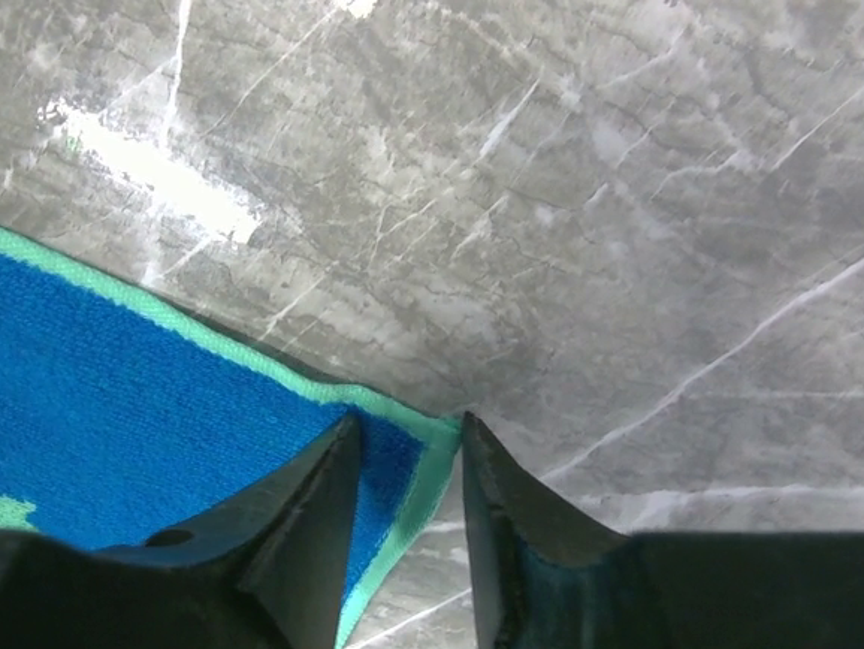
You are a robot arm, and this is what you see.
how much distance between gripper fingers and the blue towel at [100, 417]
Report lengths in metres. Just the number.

0.081

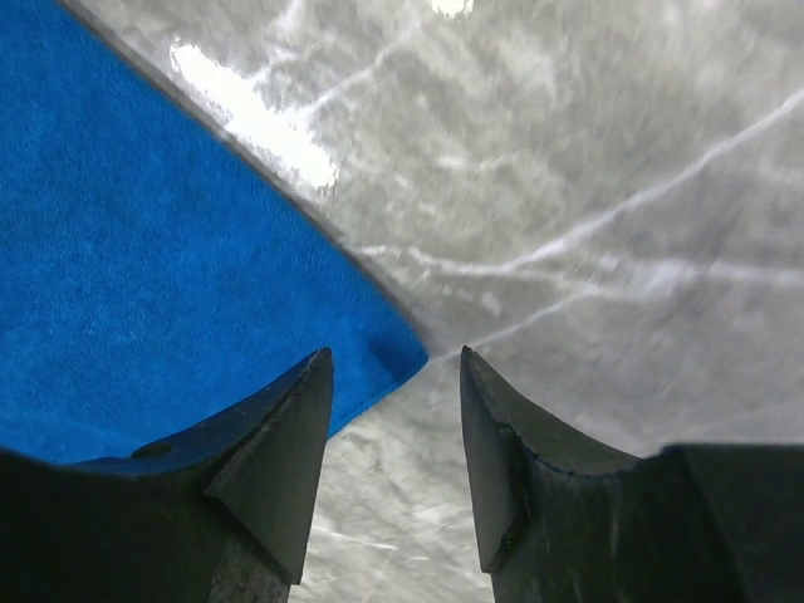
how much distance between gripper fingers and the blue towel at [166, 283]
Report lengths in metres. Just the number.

0.103

